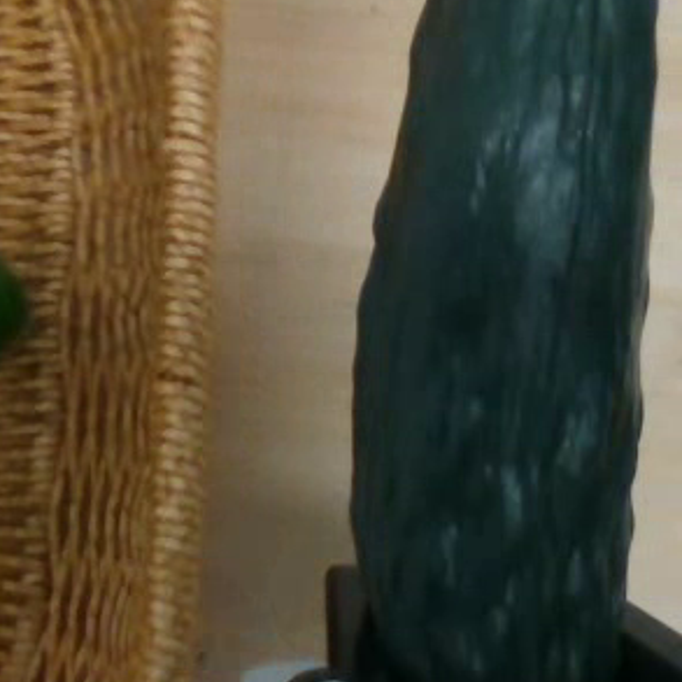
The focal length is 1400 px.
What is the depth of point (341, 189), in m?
0.330
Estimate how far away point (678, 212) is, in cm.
31.8
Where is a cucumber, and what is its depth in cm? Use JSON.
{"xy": [506, 287], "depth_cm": 14.8}
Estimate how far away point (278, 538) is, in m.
0.321
